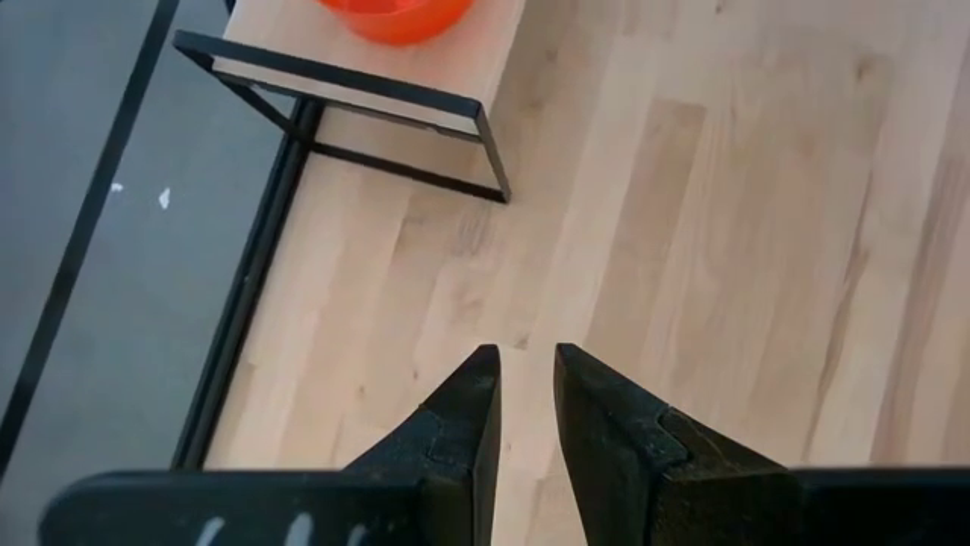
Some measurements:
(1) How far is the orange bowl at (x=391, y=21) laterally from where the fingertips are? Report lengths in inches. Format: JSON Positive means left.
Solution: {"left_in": 3}
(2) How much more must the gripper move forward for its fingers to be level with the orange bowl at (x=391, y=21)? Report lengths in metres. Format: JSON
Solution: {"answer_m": 0.22}
